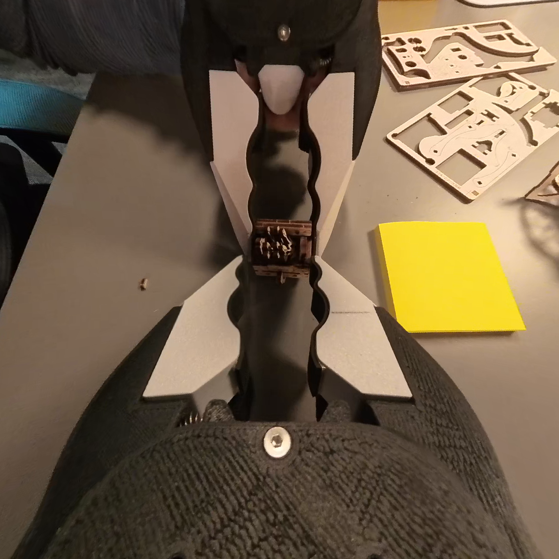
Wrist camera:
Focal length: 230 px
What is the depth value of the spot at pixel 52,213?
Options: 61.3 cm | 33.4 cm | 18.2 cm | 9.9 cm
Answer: 18.2 cm
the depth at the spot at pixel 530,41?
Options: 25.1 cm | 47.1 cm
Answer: 25.1 cm
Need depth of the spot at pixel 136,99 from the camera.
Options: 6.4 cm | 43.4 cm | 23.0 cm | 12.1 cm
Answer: 23.0 cm
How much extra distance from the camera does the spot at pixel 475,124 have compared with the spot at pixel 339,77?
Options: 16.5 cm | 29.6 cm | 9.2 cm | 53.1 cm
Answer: 9.2 cm
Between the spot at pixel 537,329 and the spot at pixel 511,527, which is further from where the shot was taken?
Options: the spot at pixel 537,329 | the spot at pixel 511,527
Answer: the spot at pixel 537,329
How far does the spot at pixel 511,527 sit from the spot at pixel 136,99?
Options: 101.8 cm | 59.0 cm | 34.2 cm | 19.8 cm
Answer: 34.2 cm
